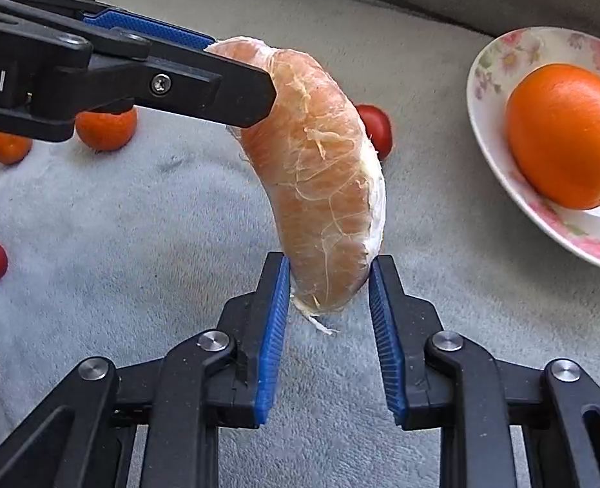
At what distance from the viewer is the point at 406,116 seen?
0.722ft

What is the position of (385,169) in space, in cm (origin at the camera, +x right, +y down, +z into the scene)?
(4.6, -3.9, 20.6)

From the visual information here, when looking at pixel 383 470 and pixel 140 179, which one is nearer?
pixel 383 470

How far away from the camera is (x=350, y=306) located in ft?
0.577

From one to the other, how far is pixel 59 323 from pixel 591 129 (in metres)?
0.276

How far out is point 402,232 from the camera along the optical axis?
19.0cm

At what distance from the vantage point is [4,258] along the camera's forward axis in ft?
0.624

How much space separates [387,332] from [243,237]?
120mm

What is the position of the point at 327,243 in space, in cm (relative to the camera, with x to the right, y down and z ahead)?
(0.8, 0.0, 11.5)

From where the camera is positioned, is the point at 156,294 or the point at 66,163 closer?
the point at 156,294

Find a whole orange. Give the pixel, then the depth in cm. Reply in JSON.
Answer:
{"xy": [570, 137], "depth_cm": 14.7}

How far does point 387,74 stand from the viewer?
0.775 ft

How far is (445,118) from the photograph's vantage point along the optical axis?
217mm

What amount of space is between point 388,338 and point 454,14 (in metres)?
0.276

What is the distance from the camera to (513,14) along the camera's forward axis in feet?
0.748

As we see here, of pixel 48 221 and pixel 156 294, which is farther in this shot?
pixel 48 221

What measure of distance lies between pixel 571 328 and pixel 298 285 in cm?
13.7

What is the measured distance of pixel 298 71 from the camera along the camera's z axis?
0.368 ft
